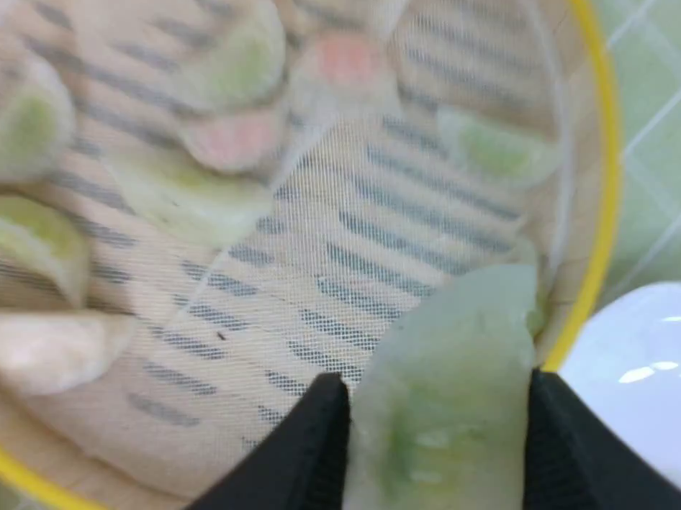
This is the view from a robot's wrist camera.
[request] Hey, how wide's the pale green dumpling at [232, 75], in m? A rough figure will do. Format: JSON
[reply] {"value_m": 0.03}
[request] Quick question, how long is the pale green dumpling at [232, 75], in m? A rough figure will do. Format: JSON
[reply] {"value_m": 0.04}
